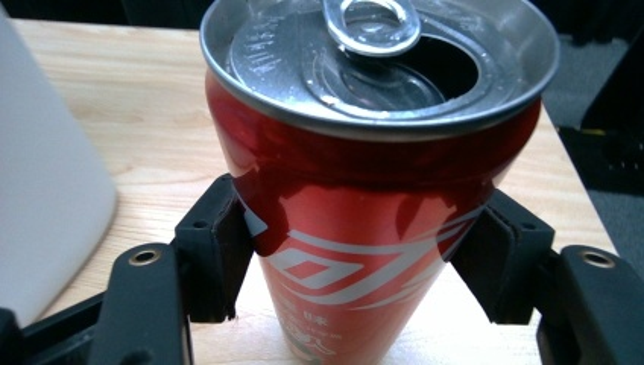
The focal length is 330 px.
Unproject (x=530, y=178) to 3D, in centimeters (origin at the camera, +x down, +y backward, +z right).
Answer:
(-0.3, -24.3, 15.5)

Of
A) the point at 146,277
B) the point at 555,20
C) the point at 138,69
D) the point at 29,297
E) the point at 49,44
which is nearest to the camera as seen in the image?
the point at 146,277

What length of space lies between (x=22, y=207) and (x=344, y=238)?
0.180 m

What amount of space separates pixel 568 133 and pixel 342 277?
1.414m

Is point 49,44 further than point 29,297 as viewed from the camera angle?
Yes

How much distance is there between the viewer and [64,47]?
38.2 centimetres

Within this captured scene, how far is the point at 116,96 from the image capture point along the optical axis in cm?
31.8

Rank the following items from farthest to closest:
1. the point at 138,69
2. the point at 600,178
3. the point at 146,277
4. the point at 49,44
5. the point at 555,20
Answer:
1. the point at 555,20
2. the point at 600,178
3. the point at 49,44
4. the point at 138,69
5. the point at 146,277

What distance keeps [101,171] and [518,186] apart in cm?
28.8

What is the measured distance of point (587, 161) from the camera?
1.083 meters

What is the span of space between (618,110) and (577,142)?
0.146 m

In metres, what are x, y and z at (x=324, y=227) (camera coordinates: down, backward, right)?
(0.008, -0.062, 0.001)

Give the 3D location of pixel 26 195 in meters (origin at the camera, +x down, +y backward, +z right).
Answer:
(0.007, -0.161, -0.145)

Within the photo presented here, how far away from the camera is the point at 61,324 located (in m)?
0.061

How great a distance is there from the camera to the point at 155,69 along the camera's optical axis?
0.351 metres

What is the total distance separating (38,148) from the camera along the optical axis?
165 millimetres

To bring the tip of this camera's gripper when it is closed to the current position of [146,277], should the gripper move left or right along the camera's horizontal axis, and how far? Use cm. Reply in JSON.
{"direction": "left", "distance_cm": 4.2}

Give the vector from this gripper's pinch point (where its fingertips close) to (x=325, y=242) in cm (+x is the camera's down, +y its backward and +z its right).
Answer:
(0.5, 4.8, -0.8)

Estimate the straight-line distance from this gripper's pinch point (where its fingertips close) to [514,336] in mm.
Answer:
133

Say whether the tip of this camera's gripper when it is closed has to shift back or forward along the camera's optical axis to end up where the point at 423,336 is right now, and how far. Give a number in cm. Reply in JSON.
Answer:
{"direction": "forward", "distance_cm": 6.0}

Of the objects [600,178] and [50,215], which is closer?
[50,215]

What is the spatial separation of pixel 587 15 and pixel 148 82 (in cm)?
217.7

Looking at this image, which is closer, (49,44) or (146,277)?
(146,277)

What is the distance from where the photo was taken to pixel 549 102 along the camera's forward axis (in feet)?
4.621

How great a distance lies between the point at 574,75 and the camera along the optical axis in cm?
155.2

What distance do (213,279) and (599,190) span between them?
129.6cm

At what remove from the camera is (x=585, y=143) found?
113.0cm
